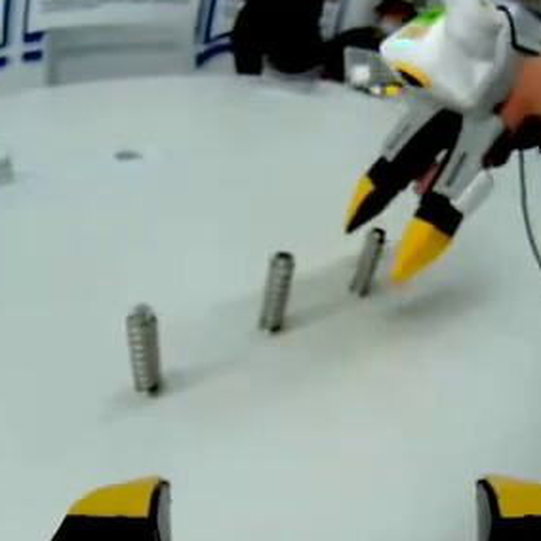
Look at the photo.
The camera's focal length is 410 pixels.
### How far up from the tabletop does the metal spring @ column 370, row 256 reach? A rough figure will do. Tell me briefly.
It stands 0.05 m high.

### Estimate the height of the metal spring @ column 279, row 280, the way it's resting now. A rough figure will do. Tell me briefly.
Its top is 0.06 m up.

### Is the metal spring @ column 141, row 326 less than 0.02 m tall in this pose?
Nope.

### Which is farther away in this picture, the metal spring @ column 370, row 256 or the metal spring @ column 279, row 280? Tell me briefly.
The metal spring @ column 370, row 256, by depth.

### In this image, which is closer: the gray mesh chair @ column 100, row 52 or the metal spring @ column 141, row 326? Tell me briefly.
Looks like the metal spring.

